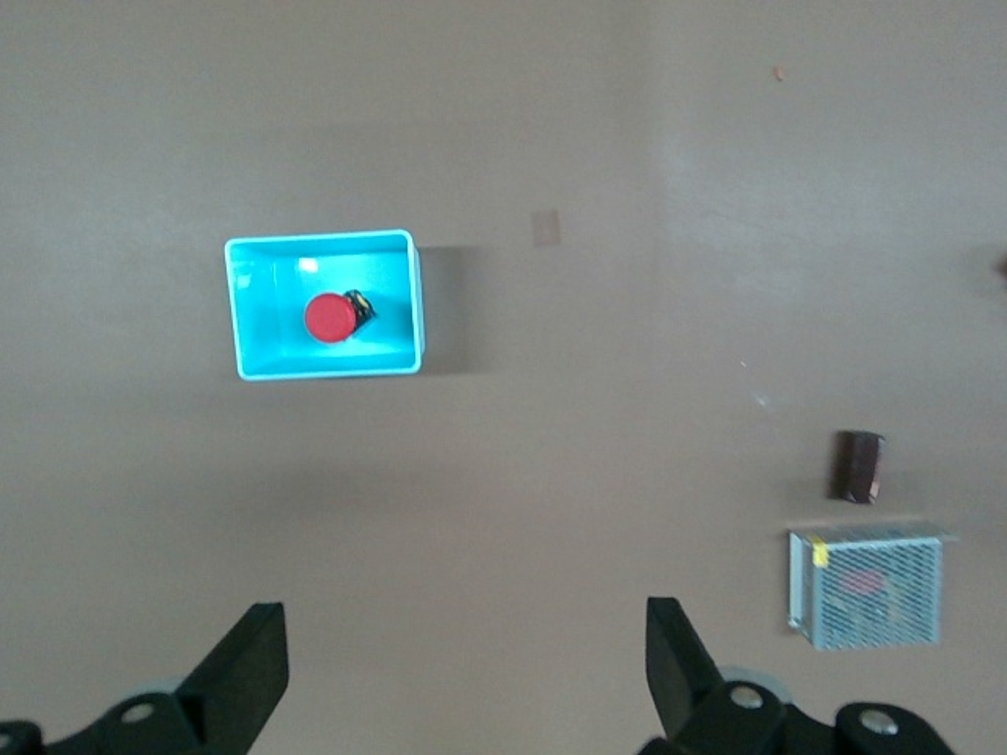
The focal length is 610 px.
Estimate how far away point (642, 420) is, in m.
0.544
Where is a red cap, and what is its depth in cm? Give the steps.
Pixel: (331, 315)
Edge pixels: (306, 317), (356, 317)
Size in pixels = 356 - 306 = 50 px
Physical size ≈ 3.8 cm
Depth = focal length × physical size / size in pixels = 610 × 3.8 / 50 = 46.4 cm
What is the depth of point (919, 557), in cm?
52.9
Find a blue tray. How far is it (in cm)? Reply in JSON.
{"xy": [277, 274], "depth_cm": 52.9}
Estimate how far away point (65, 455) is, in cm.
55.4
